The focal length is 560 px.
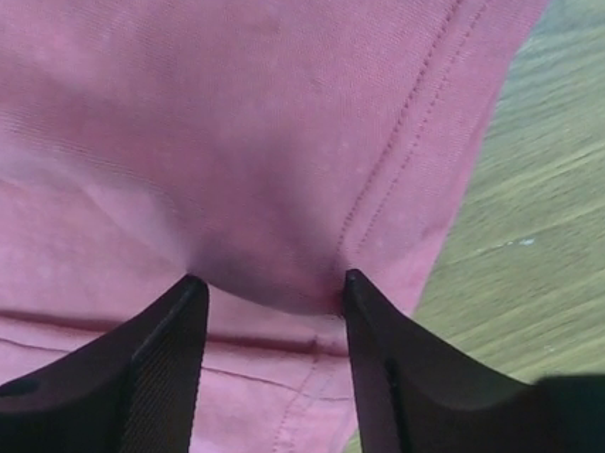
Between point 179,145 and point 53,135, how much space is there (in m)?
0.028

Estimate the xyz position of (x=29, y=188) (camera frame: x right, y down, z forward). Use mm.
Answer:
(-67, -9, 134)

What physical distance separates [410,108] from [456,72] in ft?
0.044

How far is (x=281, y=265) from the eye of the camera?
0.151 meters

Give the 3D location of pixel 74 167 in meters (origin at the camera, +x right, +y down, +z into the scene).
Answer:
(-0.052, -0.014, 0.127)

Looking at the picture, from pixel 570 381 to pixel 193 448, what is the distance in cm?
18.1

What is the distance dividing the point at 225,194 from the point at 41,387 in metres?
0.070

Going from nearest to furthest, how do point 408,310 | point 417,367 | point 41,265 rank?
point 417,367 < point 41,265 < point 408,310

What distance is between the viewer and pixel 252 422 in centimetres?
18.9

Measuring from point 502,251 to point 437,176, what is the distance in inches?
1.55

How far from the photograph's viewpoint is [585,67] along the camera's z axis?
140mm

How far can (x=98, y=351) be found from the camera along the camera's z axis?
9.3 centimetres

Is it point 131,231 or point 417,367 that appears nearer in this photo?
point 417,367

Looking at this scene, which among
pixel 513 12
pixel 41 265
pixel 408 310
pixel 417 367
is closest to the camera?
pixel 417 367

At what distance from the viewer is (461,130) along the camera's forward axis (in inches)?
5.52

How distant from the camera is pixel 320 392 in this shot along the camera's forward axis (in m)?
0.183

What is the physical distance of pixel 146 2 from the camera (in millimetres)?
113

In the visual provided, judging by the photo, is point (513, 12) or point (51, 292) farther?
point (51, 292)

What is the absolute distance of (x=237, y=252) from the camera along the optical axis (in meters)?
0.146

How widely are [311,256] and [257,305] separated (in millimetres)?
22

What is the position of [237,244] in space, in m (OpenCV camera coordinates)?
(-0.017, 0.005, 0.145)

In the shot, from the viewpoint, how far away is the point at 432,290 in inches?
6.83

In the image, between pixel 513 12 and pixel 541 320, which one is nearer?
pixel 513 12
